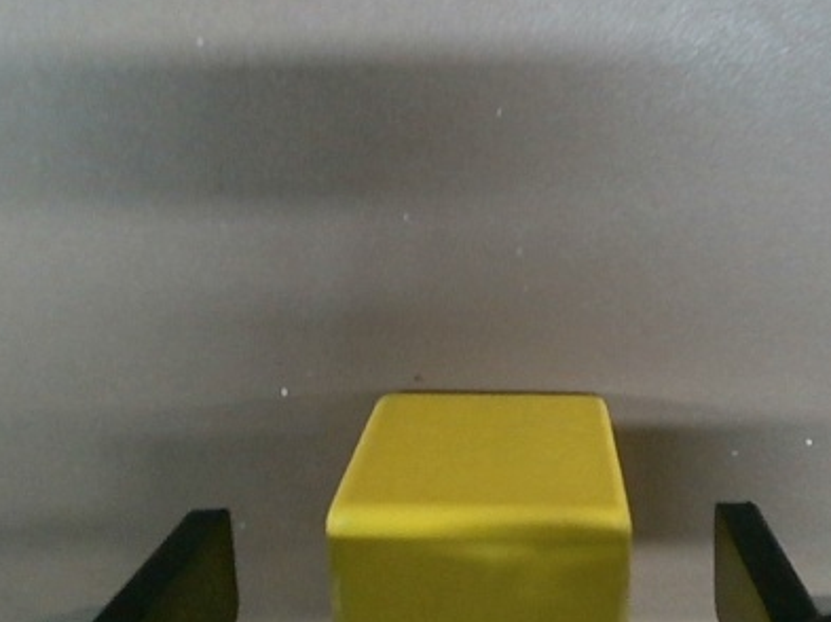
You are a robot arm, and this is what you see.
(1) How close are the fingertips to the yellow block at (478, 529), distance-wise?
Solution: 3.6 centimeters.
